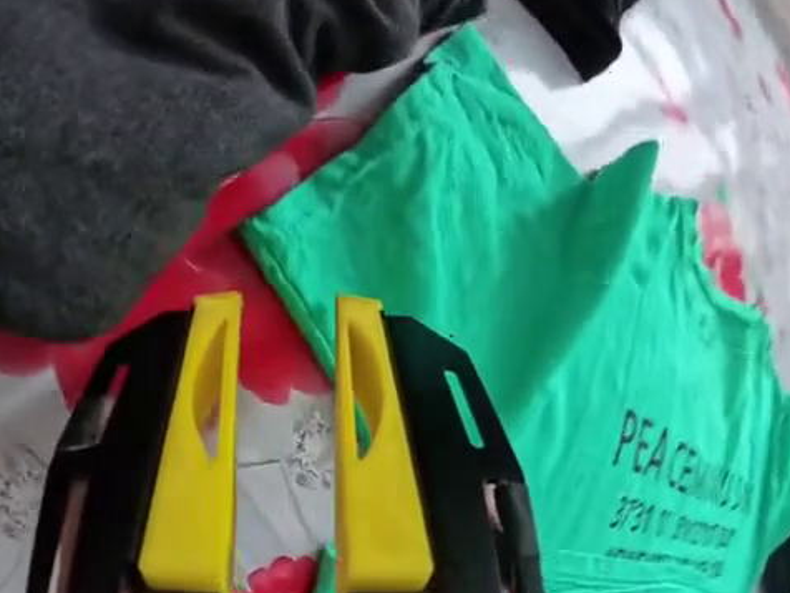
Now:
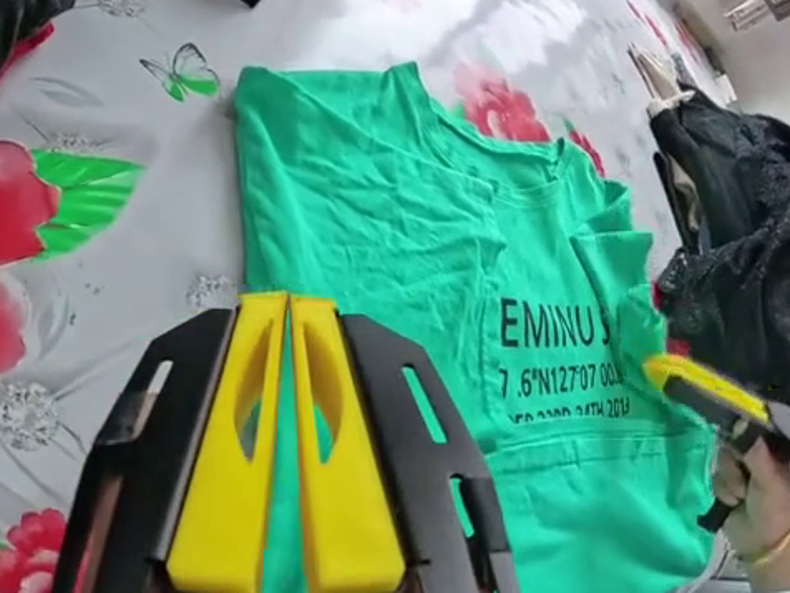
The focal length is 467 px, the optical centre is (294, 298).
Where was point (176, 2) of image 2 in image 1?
[525, 46]
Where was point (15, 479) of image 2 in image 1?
[283, 517]
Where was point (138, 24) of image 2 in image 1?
[499, 56]
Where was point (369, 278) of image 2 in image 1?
[621, 398]
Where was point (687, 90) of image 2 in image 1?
out of view
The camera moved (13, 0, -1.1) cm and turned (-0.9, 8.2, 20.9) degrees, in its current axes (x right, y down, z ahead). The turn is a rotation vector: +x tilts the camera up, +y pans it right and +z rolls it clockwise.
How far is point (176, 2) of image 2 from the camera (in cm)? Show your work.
In image 1: (525, 46)
Lens distortion: too large to triangulate
Depth ≈ 28.5 cm
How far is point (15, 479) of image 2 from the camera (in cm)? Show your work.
In image 1: (283, 517)
Lens distortion: too large to triangulate
Depth ≈ 18.3 cm
